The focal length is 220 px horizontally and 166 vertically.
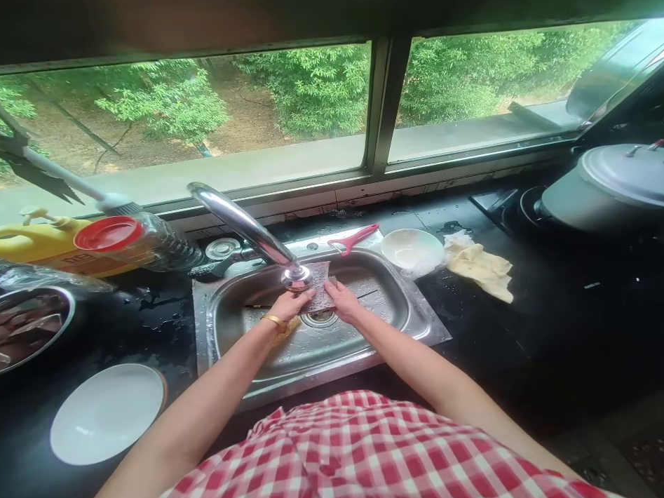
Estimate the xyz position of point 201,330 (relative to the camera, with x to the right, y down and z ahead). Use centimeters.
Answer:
(-28.2, 23.6, 51.7)

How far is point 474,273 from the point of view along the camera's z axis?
1.619 feet

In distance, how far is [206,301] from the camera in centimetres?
55.6

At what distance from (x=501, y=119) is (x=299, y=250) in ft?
2.916

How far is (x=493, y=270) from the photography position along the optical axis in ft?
1.635

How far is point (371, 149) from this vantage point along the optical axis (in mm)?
480

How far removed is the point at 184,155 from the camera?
630.4 cm

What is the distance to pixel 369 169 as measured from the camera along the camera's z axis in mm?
544

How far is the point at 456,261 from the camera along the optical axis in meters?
0.525

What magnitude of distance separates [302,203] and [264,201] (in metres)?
0.099

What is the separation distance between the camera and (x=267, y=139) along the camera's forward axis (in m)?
6.590

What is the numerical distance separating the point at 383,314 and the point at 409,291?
0.470ft

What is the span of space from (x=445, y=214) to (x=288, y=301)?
54.5 centimetres

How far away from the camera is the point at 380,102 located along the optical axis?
378 millimetres

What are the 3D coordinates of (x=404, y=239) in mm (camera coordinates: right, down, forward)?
(189, -34, 552)

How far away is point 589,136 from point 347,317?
3.164ft

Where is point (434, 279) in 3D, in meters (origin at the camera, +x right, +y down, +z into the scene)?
(0.253, 0.099, 0.520)

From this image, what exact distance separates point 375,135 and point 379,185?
184 millimetres
